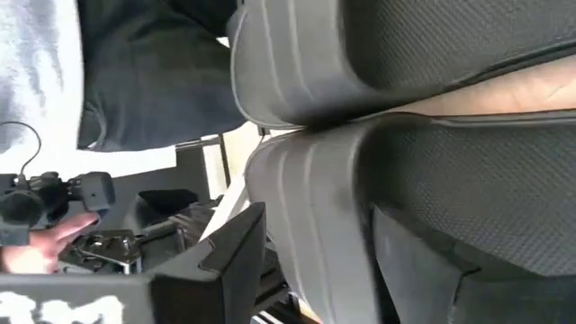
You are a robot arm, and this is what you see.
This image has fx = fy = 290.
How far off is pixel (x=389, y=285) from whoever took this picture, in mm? ~89 mm
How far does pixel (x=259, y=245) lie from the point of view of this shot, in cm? ~9.0 cm
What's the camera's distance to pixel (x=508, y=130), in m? ~0.114 m
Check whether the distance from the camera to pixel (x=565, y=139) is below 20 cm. Yep
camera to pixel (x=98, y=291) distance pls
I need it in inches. ~1.4 in
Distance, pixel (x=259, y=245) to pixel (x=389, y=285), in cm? ~4.2 cm
